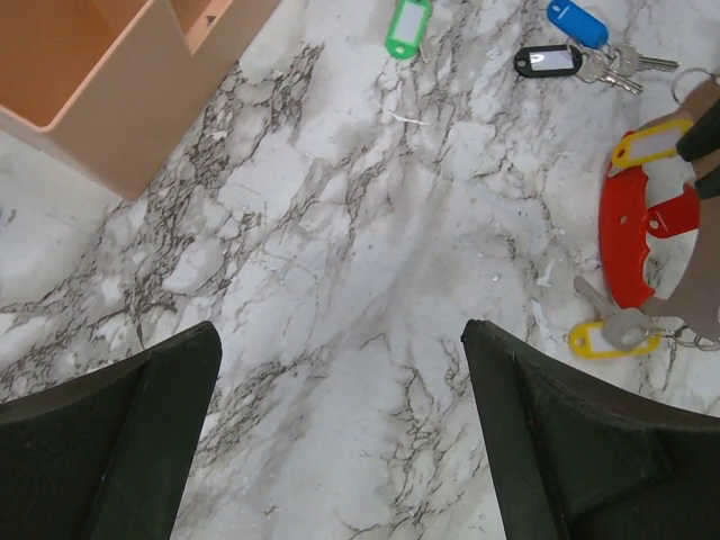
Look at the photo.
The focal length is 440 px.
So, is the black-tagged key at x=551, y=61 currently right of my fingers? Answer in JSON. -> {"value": true}
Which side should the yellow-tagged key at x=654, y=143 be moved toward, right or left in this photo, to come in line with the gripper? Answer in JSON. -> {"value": "left"}
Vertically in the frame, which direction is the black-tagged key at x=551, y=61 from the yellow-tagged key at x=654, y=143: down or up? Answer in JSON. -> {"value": "up"}
